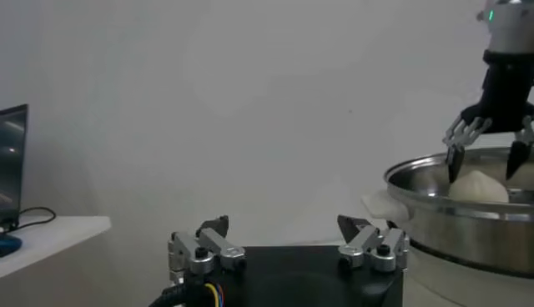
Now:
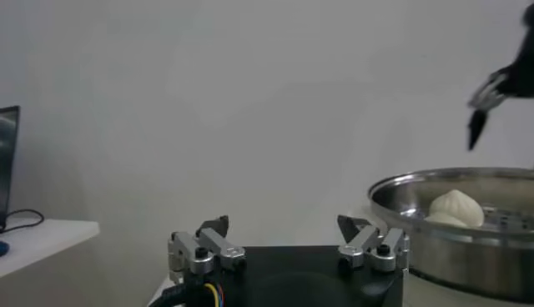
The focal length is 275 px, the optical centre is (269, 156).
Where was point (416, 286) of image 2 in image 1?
[442, 270]
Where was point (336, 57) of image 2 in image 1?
[344, 42]
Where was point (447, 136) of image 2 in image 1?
hidden
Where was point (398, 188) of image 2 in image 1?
[415, 172]
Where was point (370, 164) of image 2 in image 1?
[382, 151]
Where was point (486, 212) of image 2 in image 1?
[509, 193]
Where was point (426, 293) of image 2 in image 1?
[451, 276]
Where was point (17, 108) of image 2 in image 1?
[26, 106]
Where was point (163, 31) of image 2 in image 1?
[166, 23]
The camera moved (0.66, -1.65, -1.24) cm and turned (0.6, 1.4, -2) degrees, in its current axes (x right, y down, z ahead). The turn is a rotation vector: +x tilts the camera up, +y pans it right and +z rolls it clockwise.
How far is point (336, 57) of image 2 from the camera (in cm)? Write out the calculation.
In image 1: (344, 42)
Lens distortion: small
Corrected for the turn = (344, 42) rotated by (-0.6, -1.4, 2) degrees = (340, 49)
Shift in y = 49 - 57 = -8 px, too small to triangulate
Depth by eye ~ 65.1 cm
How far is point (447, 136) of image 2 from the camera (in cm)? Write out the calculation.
In image 1: hidden, so can't triangulate
Depth by eye ~ 67.7 cm
